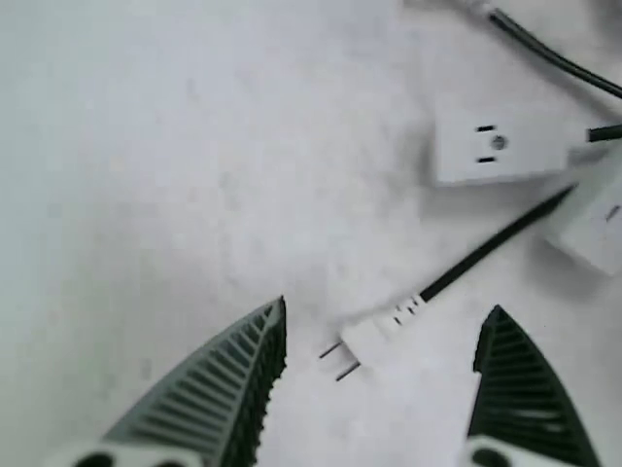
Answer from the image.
(1) Depth of the loose two-prong plug at [374, 336] minus depth of the white outlet socket at [501, 146] (centimetres)? Tell me briefly.
Solution: Estimated 2.7 cm.
(2) Depth of the spot at pixel [48, 319] minus depth of the spot at pixel [246, 203] (centimetres)? Tell me briefly.
Solution: Estimated 3.0 cm.
(3) Depth of the spot at pixel [268, 168] minus depth of the spot at pixel [503, 156] (centimetres)? Tell me briefly.
Solution: Estimated 3.3 cm.
(4) Depth of the spot at pixel [616, 405] minus depth of the spot at pixel [570, 413] (centimetres)? Tell me briefly.
Solution: Estimated 9.1 cm.
